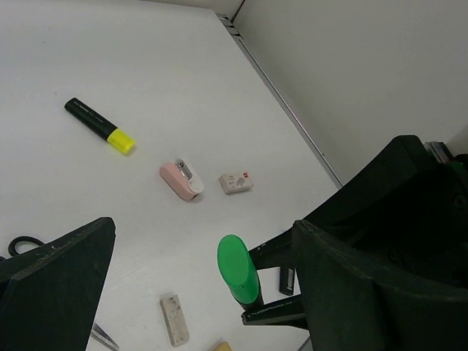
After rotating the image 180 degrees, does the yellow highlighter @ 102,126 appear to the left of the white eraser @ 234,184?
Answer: No.
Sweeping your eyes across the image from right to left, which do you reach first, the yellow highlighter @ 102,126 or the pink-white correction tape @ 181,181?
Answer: The pink-white correction tape.
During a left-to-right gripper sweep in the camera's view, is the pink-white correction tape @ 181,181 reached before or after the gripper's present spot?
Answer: Before.
